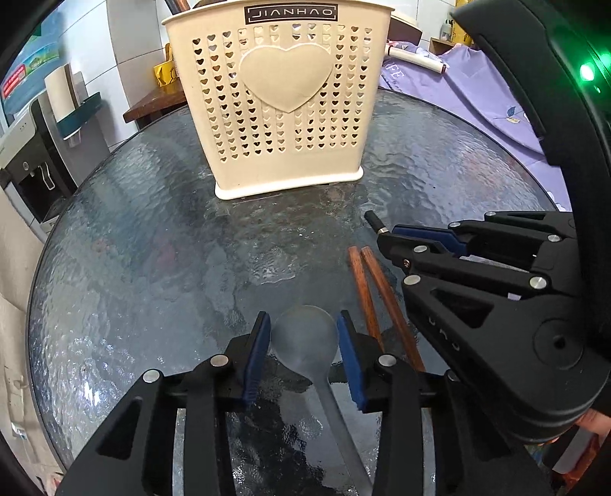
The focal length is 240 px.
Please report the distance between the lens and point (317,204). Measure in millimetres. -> 185
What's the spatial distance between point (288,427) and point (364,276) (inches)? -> 3.9
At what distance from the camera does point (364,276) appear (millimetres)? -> 140
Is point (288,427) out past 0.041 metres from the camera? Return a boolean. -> True
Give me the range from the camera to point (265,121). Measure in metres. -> 0.140
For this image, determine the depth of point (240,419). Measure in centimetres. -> 10.0
